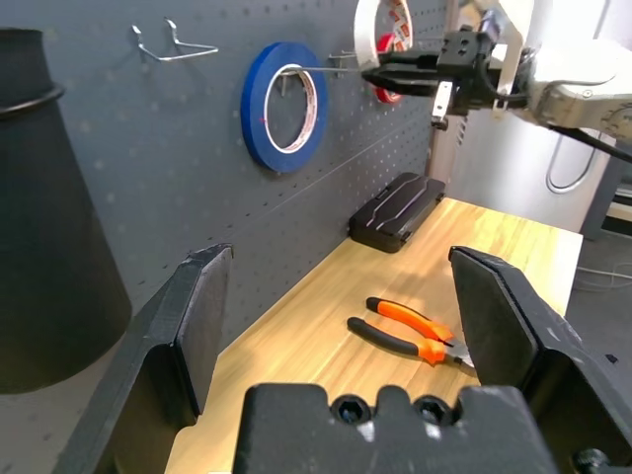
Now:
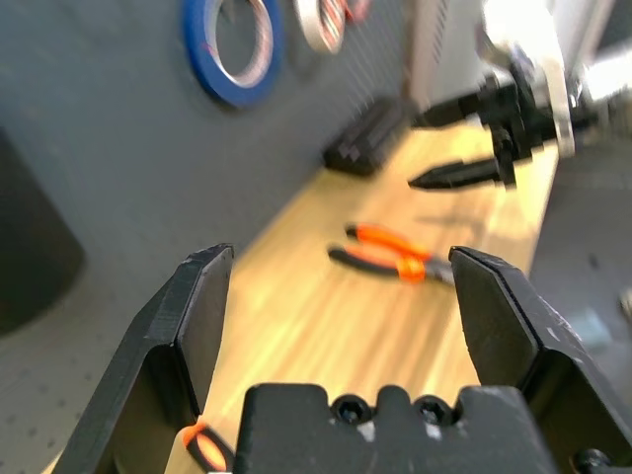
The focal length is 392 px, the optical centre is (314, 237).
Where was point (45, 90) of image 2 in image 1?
[112, 143]
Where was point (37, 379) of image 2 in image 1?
[41, 425]
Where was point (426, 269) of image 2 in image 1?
[446, 349]
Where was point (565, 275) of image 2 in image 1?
hidden
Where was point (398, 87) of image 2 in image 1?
[422, 166]
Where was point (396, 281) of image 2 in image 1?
[415, 359]
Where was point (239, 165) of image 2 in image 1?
[270, 226]
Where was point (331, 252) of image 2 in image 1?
[349, 320]
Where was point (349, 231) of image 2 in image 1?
[369, 302]
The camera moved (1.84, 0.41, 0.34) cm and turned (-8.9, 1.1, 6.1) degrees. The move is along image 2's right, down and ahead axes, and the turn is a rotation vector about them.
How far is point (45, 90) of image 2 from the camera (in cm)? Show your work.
Same point in image 1: (112, 143)
Lens distortion: small
With the camera's turn undone = (112, 143) rotated by (8.9, -1.1, -6.1) degrees = (80, 99)
Parallax in x = 80 − 45 = 35 px
Pixels from centre = 80 − 314 = -234 px
Depth = (focal length × move right − pixels from centre × move ahead) / parallax = (392 × 1.84 − (-234) × 0.34) / 35 = (721.28 − (-79.56)) / 35 = 800.84 / 35 = 22.9 cm
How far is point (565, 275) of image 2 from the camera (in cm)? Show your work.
Same point in image 1: hidden, so can't triangulate
Depth by eye ≈ 110.6 cm
